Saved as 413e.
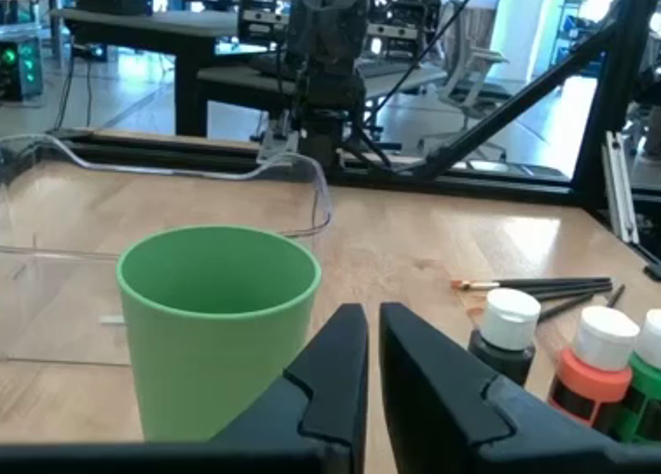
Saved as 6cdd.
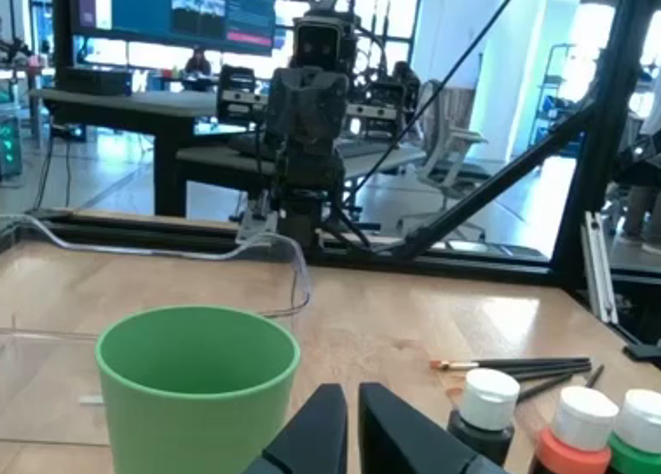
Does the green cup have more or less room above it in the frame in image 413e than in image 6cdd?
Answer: less
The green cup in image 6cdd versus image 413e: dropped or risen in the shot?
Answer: dropped
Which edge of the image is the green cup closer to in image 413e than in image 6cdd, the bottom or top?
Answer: top
